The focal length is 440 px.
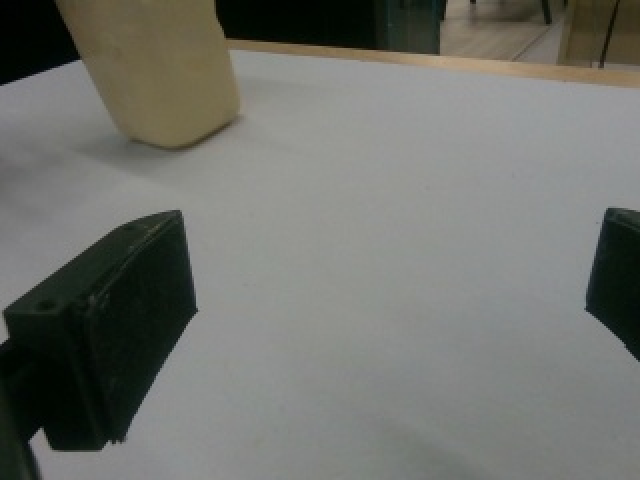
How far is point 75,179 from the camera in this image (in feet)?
1.097

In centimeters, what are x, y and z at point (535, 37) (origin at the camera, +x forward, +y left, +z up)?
(268.6, -139.5, 131.9)

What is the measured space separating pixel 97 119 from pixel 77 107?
5.6cm

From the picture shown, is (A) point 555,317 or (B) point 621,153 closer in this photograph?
(A) point 555,317

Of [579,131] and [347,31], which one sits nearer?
[579,131]

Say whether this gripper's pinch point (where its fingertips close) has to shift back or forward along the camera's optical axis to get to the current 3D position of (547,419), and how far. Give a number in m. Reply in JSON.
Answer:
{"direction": "forward", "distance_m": 0.025}

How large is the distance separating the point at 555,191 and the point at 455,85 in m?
0.181

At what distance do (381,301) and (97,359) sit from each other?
0.448 ft

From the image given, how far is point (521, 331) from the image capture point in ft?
0.539

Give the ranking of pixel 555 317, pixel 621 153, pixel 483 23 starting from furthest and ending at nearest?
pixel 483 23 → pixel 621 153 → pixel 555 317

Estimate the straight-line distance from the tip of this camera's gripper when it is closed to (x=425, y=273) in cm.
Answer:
9.4

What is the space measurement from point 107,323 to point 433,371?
0.121 m

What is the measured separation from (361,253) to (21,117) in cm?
42.6

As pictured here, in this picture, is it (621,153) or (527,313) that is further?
(621,153)

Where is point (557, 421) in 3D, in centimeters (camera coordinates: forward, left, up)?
(13.5, -7.7, -5.9)

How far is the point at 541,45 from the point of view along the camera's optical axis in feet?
8.387

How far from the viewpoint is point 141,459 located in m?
0.153

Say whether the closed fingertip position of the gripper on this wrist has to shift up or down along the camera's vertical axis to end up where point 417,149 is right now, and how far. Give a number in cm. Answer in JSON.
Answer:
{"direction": "up", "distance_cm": 6.9}

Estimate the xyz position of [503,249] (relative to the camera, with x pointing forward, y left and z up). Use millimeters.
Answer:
(202, -88, -4)

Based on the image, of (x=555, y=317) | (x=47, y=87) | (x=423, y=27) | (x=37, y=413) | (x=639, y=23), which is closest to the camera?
(x=37, y=413)

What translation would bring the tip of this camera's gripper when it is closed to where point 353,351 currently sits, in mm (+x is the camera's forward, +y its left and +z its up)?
(61, 6, -38)

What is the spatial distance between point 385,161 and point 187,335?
0.166 metres

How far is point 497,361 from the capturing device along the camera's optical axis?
0.512 feet

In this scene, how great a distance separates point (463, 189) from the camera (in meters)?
0.248

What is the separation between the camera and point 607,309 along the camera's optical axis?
0.083 m

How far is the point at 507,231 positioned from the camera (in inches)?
8.34

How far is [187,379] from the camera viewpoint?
6.93 inches
